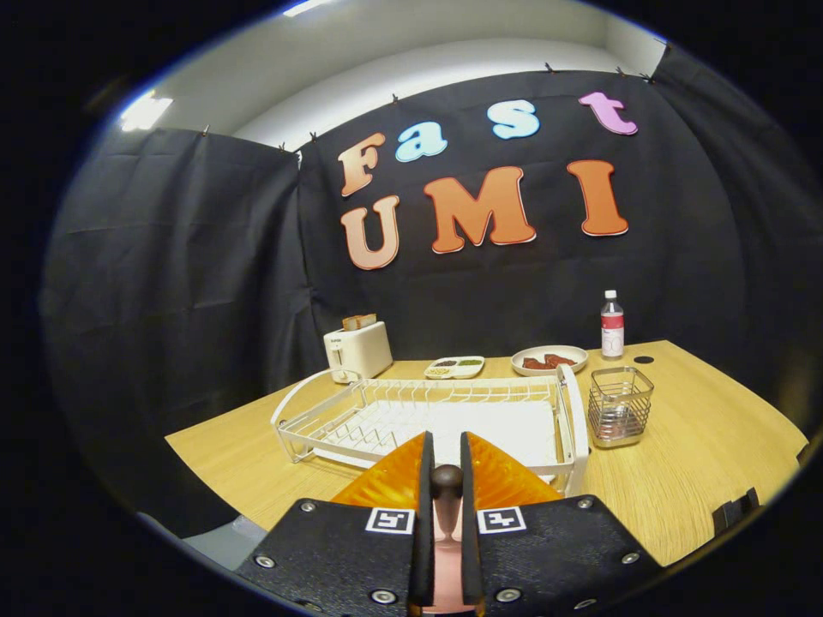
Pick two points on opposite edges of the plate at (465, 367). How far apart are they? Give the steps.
Real size ≈ 14.4 cm
Edge pixels: (427, 368), (482, 366)
Size in pixels = √((482 − 427)² + (368 − 366)²) = 55 px
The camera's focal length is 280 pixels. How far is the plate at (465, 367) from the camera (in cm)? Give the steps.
Distance = focal length × real size ÷ size in pixels = 280 × 14.4 ÷ 55 = 73.3 cm
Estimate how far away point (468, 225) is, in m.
0.856
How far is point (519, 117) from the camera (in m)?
0.717
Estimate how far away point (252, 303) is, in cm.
88.2
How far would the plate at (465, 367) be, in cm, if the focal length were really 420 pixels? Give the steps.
Distance = focal length × real size ÷ size in pixels = 420 × 14.4 ÷ 55 = 110.0 cm
